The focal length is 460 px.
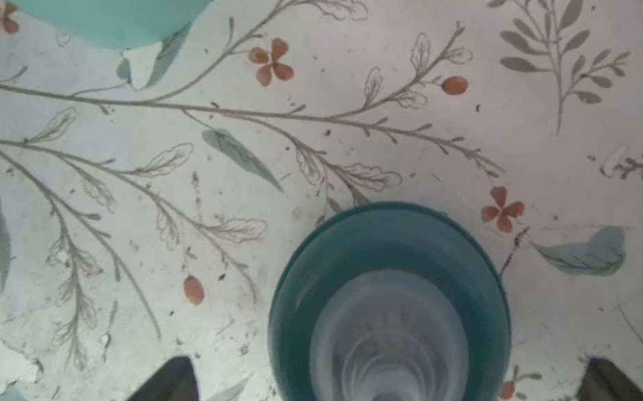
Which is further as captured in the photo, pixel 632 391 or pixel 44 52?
pixel 44 52

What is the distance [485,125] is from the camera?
135 millimetres

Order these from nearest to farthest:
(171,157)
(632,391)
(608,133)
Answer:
(632,391)
(608,133)
(171,157)

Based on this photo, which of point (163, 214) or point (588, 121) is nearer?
point (588, 121)

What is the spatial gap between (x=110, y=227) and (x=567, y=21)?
15.4 centimetres

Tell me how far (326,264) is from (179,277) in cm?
4.8

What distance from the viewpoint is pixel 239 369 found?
152 mm

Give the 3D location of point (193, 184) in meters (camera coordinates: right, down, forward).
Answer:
(-0.038, -0.006, 0.150)

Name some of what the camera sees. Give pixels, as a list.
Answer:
- dark teal nipple collar (388, 336)

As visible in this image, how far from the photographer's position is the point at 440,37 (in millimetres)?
135

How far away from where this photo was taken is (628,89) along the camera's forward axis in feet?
0.418

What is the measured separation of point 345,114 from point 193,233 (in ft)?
0.190

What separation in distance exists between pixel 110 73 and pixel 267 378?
101 millimetres

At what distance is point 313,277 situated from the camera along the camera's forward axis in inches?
5.33

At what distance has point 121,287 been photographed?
0.510 ft

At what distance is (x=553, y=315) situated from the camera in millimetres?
136

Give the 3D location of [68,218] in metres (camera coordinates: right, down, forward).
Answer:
(-0.076, 0.004, 0.157)

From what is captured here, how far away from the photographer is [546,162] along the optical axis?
0.436 ft
